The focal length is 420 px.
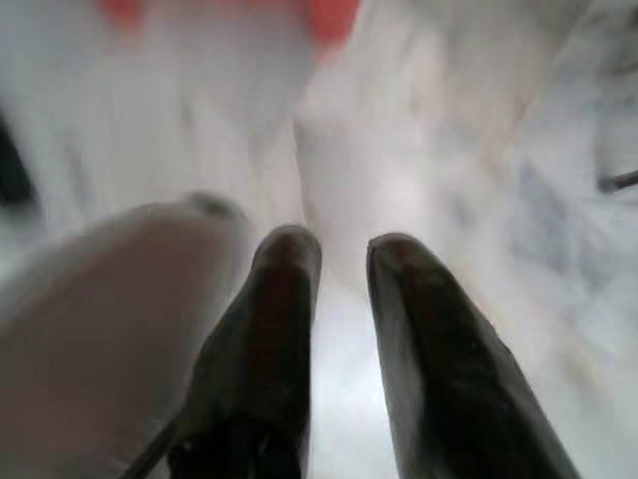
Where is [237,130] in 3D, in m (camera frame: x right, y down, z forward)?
(-0.106, -0.142, 0.541)

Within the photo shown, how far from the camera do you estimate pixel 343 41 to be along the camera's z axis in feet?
1.758

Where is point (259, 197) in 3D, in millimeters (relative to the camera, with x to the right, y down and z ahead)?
(-80, -57, 562)

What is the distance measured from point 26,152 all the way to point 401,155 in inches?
19.07

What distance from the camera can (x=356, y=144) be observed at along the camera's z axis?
22.18 inches

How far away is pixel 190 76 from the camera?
0.521 meters

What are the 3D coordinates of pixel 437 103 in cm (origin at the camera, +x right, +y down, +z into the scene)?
(16.0, -18.5, 56.6)

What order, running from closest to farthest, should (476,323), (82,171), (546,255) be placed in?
1. (476,323)
2. (82,171)
3. (546,255)

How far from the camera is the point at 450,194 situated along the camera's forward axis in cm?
59.0

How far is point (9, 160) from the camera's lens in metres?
0.518

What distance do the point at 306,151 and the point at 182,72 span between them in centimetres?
18.4

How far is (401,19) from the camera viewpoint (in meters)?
0.539

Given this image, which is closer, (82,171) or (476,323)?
(476,323)

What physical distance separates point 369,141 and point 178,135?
25.2 centimetres

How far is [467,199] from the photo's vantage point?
0.595 metres

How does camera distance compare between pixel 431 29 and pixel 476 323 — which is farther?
pixel 431 29

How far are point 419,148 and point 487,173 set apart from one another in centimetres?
10.6

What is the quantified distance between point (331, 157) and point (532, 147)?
0.946ft

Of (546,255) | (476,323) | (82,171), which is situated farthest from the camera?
(546,255)

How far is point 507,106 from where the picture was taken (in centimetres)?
57.7

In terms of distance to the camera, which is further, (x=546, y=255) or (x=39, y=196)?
(x=546, y=255)

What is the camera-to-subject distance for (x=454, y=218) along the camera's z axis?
59.8 centimetres

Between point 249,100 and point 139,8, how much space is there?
0.544 feet
